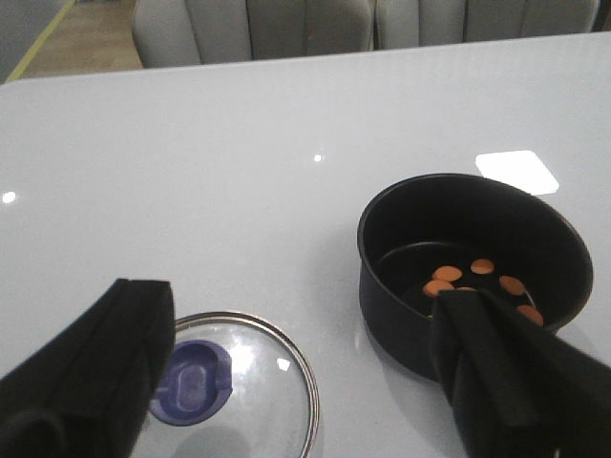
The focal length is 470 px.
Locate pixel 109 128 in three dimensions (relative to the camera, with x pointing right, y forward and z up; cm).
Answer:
(-26.8, 64.7, 11.2)

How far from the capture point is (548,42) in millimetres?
815

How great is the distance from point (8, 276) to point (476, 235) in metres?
0.448

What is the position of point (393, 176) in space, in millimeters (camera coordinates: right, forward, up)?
(104, 557, 39)

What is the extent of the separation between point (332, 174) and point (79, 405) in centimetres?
50.2

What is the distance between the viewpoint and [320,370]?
37.8cm

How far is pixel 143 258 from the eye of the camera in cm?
47.1

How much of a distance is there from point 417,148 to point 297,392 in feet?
1.160

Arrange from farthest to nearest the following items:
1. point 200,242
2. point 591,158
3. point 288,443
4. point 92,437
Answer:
point 591,158 > point 200,242 > point 288,443 > point 92,437

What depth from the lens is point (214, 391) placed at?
315mm

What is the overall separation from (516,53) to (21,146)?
29.87 inches

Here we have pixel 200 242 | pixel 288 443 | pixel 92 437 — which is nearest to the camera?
pixel 92 437

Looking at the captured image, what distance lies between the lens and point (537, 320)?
0.378m

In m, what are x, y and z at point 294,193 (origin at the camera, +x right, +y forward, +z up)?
(-0.013, 0.537, 0.019)

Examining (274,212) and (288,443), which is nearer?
(288,443)

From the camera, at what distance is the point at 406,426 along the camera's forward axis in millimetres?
346

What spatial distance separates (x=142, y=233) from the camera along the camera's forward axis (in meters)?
0.497

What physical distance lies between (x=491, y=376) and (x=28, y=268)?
1.602 ft

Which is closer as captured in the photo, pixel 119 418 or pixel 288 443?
pixel 119 418

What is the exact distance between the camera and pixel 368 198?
527 mm

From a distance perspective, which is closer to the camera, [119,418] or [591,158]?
[119,418]

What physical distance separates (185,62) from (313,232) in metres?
0.615

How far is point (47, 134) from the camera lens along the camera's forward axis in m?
0.638
